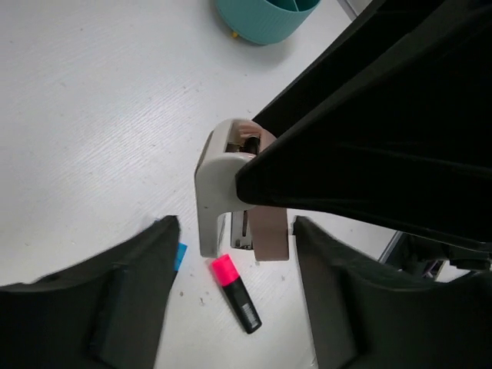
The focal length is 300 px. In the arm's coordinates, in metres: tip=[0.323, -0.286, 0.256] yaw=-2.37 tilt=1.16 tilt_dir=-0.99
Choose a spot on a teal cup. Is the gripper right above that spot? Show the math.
Teal cup: pixel (265, 22)
Spot straight below the gripper: (236, 221)
Offset right in the picture: about 0.106 m
Offset up in the picture: about 0.296 m
Picture right, in the arm's axes = (cos(yaw), sin(yaw)) = (cos(-2.37), sin(-2.37)) = (-0.717, -0.697)
Picture up, in the arm's axes = (-sin(yaw), cos(yaw)) = (0.697, -0.717)
Move = offset right * picture right + offset up * picture up = 0.106 * (-0.717, -0.697) + 0.296 * (0.697, -0.717) = (0.130, -0.286) m
Goal = tip + move = (0.323, -0.286) + (0.130, -0.286) = (0.453, -0.572) m
Distance to move = sqrt(0.130^2 + (-0.286)^2) = 0.314 m
Lined up (within 0.02 m)? 0.314 >= 0.02, so no
